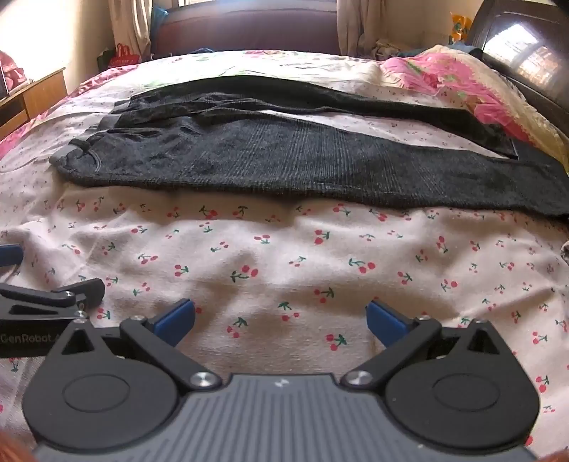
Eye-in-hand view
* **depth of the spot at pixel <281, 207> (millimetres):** 242
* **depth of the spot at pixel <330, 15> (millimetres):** 1457
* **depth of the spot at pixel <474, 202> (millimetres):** 250
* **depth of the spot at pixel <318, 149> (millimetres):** 308
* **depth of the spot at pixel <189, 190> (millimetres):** 254
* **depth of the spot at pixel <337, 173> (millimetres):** 271
